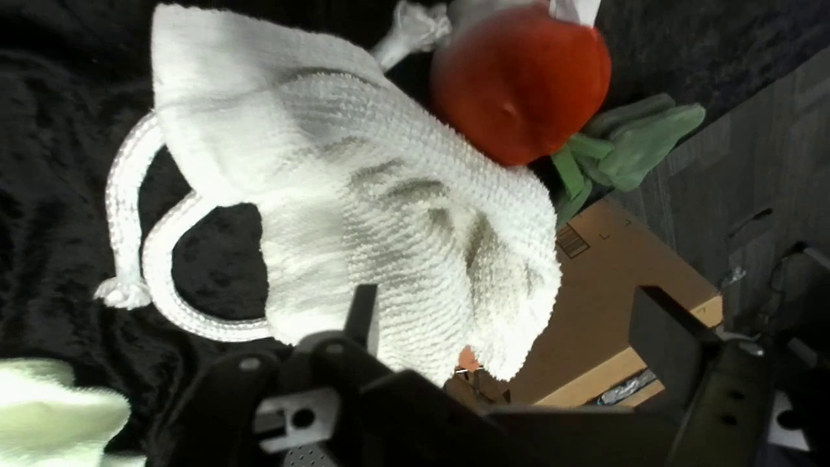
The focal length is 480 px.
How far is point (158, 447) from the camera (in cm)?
33.3
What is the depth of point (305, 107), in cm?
18.8
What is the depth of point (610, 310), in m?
0.705
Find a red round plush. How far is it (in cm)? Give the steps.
Location: (519, 85)
Edges: (430, 83), (609, 83)
Size in the image = 609 − 430 = 179 px
Physical size ≈ 7.6 cm
Depth = focal length × physical size ÷ size in the image = 480 × 7.6 ÷ 179 = 20.4 cm
